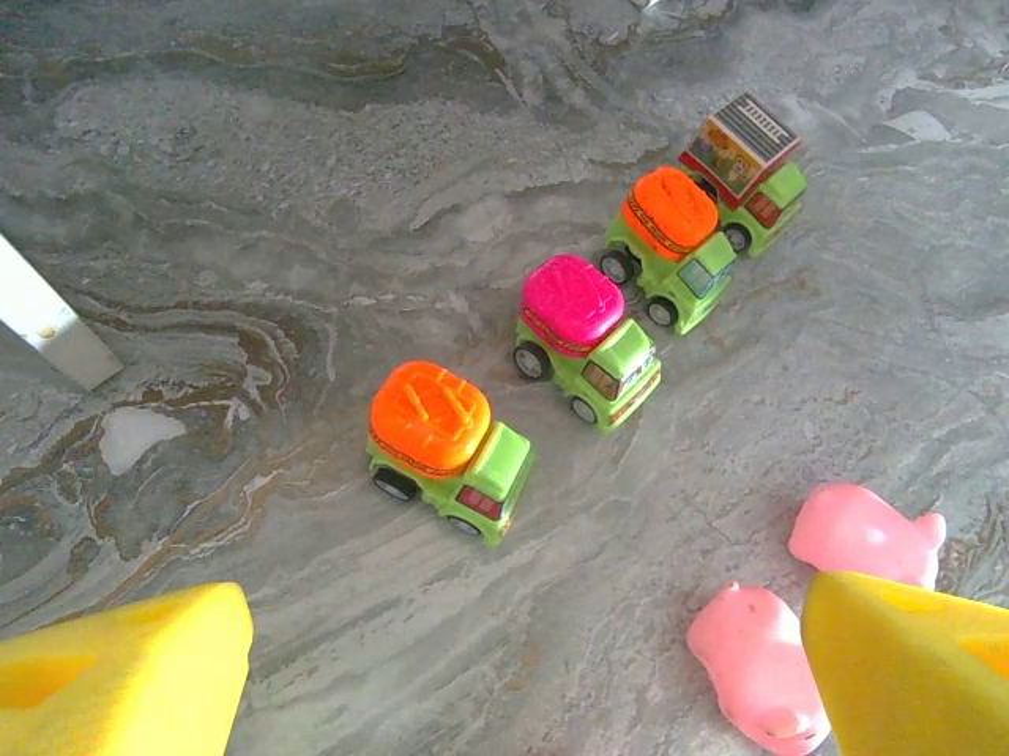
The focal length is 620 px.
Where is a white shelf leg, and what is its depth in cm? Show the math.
Location: (37, 314)
Opposite edges: (23, 337), (62, 300)
Span in the image = sqrt((62 - 23)**2 + (337 - 300)**2) = 54 px
Real span ~ 1.3 cm
Distance from the camera = focal length * real span / span in the image = 620 * 1.3 / 54 = 14.9 cm
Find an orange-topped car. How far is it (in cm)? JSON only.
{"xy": [439, 449], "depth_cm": 15.5}
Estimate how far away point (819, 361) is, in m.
0.23
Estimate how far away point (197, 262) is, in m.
0.20
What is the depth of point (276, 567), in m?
0.17
